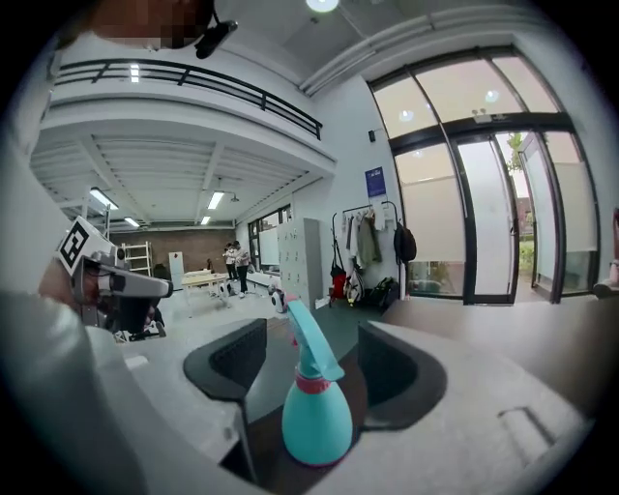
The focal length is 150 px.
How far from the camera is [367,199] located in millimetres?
2142

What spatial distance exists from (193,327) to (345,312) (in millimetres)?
2635

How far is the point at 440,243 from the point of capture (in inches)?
67.31

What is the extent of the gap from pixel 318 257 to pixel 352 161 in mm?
1845

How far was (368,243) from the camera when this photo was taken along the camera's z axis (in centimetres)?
178.9

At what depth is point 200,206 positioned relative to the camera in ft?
10.94

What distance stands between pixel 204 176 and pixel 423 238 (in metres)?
3.97

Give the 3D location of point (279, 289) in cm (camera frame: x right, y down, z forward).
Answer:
(-85.0, 102.9, 366.4)

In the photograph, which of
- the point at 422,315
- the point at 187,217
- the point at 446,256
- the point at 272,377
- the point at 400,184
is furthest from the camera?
the point at 187,217

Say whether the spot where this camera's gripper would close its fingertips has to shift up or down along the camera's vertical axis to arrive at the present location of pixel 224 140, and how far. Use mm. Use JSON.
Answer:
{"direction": "up", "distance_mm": 1291}

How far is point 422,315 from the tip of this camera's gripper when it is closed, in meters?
0.51

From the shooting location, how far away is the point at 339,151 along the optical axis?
2.38m

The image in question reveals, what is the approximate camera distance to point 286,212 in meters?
3.94

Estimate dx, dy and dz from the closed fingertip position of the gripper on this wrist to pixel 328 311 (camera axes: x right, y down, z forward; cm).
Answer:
(24.9, 86.7, 196.3)

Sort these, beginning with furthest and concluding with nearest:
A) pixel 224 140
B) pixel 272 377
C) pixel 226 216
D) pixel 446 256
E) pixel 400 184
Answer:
pixel 226 216
pixel 400 184
pixel 446 256
pixel 224 140
pixel 272 377

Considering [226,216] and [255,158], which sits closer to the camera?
[255,158]

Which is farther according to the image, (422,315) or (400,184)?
(400,184)

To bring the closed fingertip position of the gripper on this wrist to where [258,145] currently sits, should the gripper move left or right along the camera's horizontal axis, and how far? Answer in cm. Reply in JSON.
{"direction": "left", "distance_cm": 64.1}

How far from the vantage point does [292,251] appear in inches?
111.57

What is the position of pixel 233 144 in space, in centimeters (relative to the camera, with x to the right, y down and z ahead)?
(-92.4, -124.3, 139.0)

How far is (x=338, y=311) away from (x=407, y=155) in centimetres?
268.8

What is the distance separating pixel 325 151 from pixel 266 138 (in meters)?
1.08

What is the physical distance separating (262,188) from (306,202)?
4.025ft

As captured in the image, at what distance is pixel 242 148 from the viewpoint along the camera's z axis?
149.8 cm

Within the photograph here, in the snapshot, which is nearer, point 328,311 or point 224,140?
point 224,140

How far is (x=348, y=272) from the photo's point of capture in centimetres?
216.3

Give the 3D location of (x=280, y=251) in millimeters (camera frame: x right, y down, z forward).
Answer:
(-664, 45, 3099)
